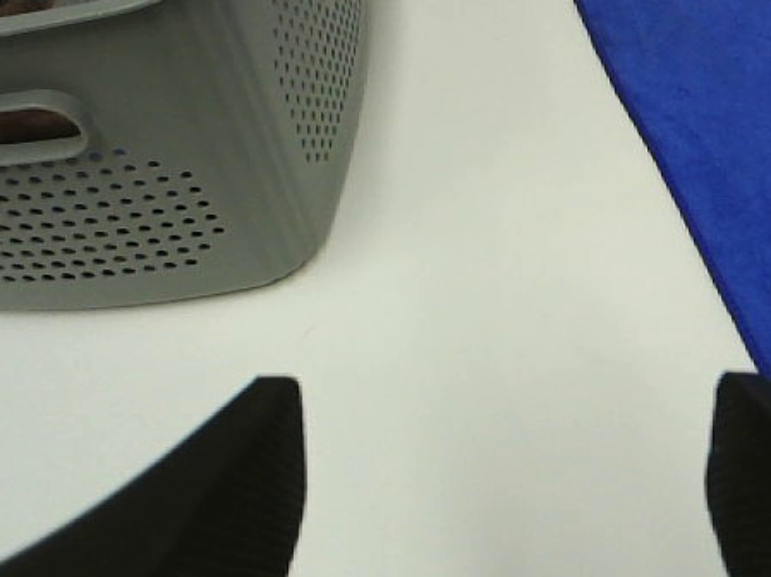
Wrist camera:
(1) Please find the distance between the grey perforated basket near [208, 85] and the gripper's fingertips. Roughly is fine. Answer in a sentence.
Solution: The gap between the jaw tips and the grey perforated basket is about 11 in.
